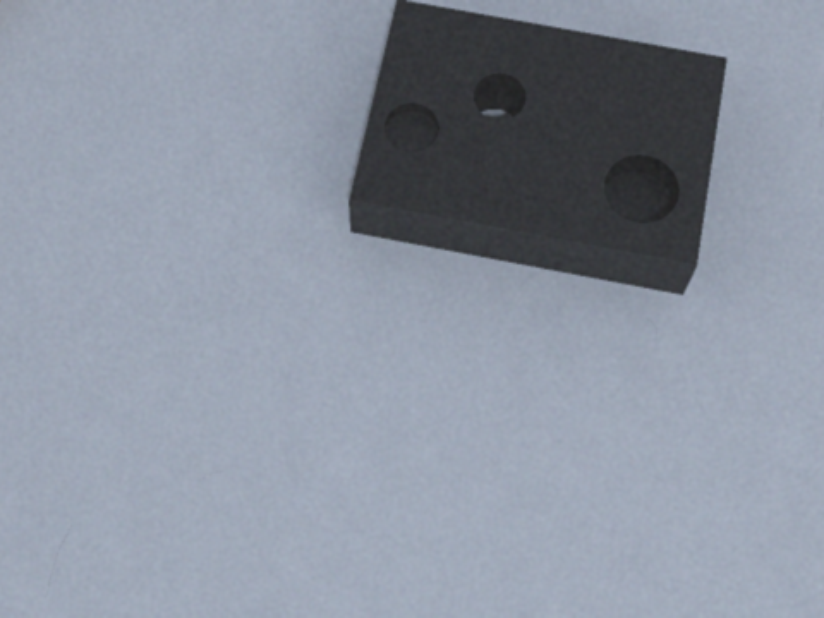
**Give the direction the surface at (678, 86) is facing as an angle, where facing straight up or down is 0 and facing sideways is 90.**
0 deg

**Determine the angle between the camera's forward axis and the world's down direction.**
21 deg

